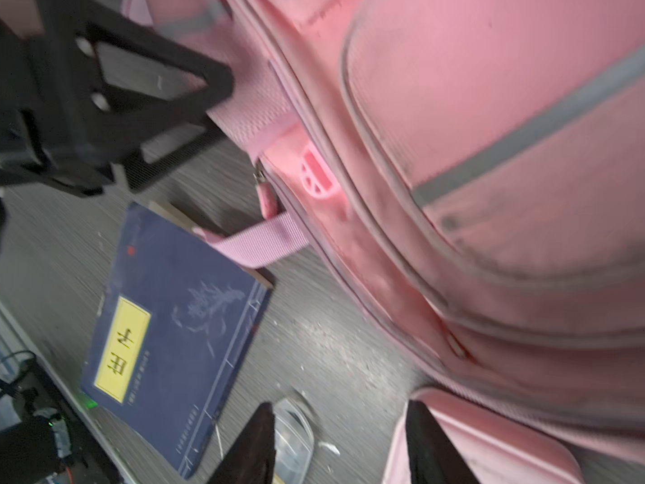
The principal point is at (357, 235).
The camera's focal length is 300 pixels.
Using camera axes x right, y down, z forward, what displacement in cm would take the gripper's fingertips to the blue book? (-12.8, -0.6, 14.9)
